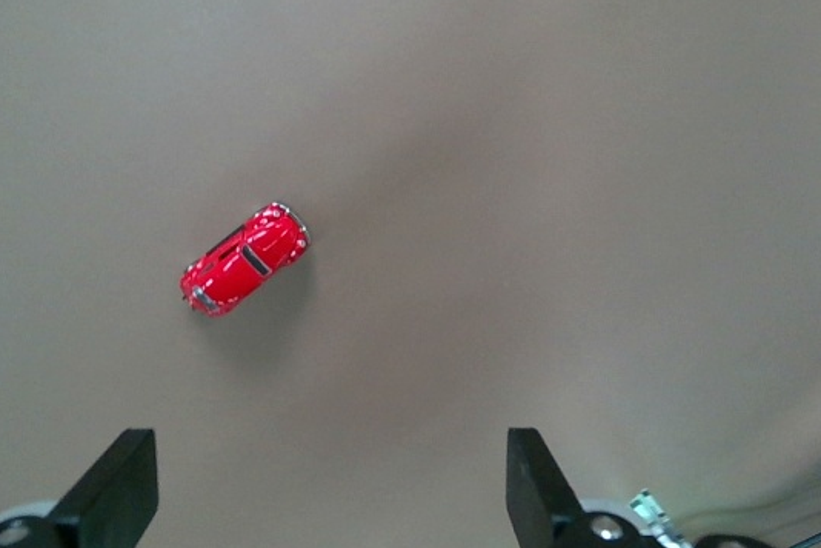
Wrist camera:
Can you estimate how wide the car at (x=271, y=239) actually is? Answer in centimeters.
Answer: 4.2
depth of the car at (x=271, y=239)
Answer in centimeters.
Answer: 41.6
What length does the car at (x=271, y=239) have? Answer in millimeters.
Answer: 98
